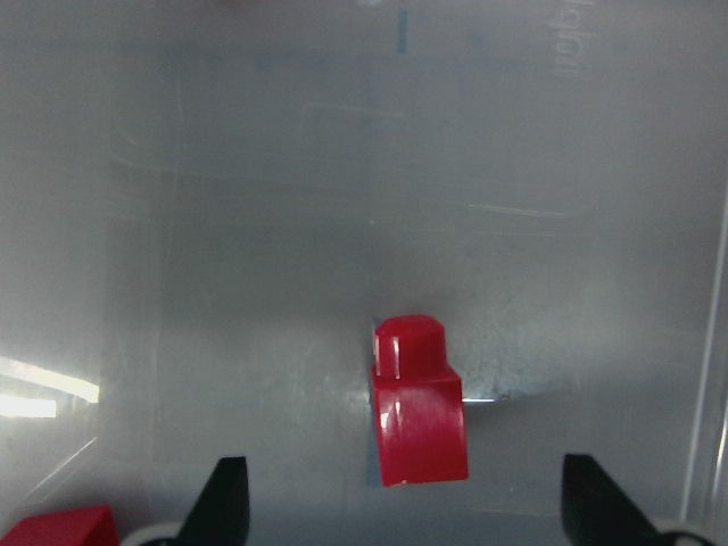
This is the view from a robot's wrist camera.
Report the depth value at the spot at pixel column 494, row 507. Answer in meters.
around 0.228 meters
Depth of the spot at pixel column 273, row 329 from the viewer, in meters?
around 0.216 meters
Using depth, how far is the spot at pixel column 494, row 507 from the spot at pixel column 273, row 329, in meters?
around 0.123 meters
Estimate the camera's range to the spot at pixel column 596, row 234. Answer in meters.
around 0.219 meters
